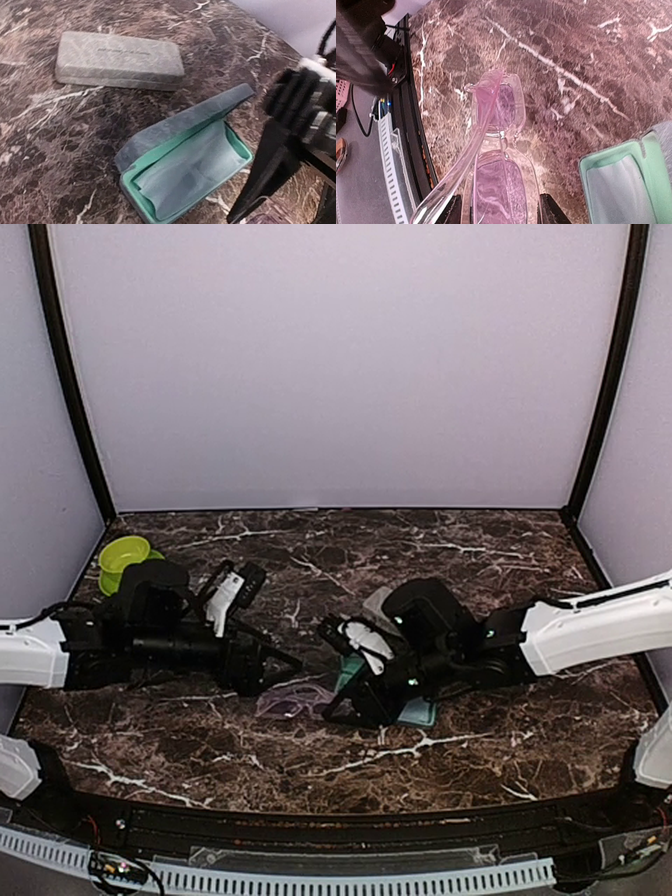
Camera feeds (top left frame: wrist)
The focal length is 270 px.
For the pale blue-grey cloth at (179, 176), the width is 5.7 centimeters.
The estimated depth of the pale blue-grey cloth at (179, 176) from the camera is 27.6 centimeters.
